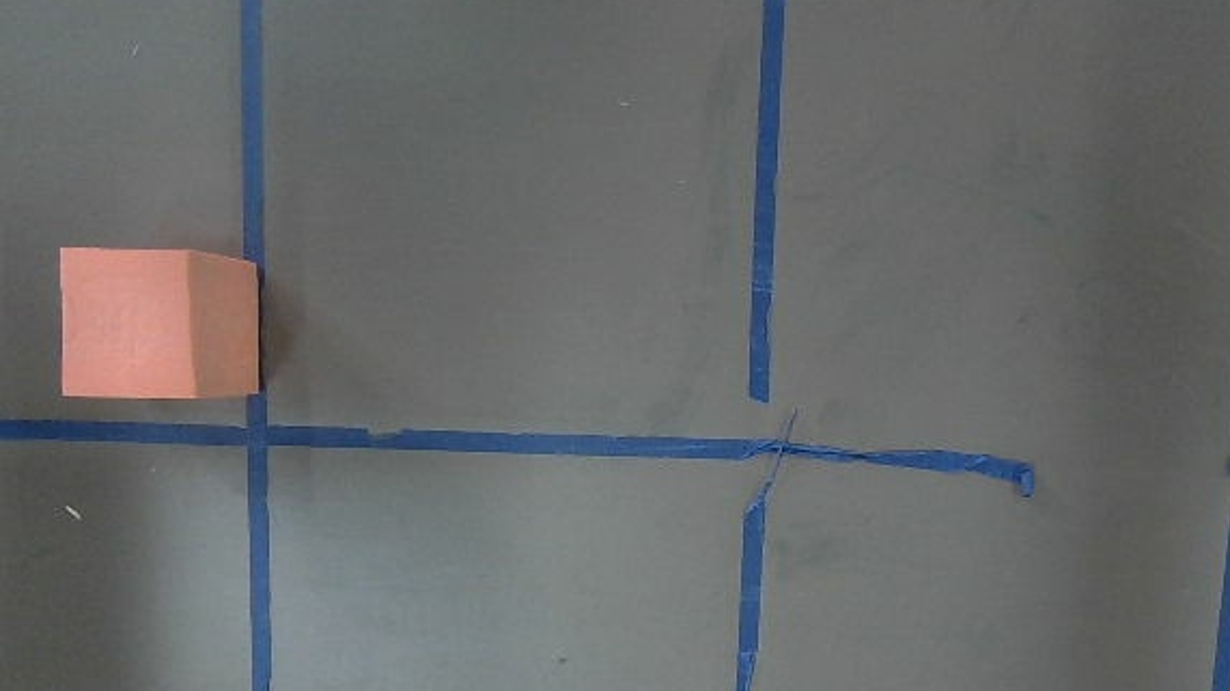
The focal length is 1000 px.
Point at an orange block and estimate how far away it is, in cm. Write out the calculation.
Location: (160, 321)
Edge pixels: (159, 250), (159, 397)
Apparent size = 397 - 250 = 147 px
Physical size ≈ 6.2 cm
Depth = focal length * physical size / apparent size = 1000 * 6.2 / 147 = 42.2 cm
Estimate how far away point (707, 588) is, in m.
0.497
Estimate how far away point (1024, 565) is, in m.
0.495
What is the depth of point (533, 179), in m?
0.475
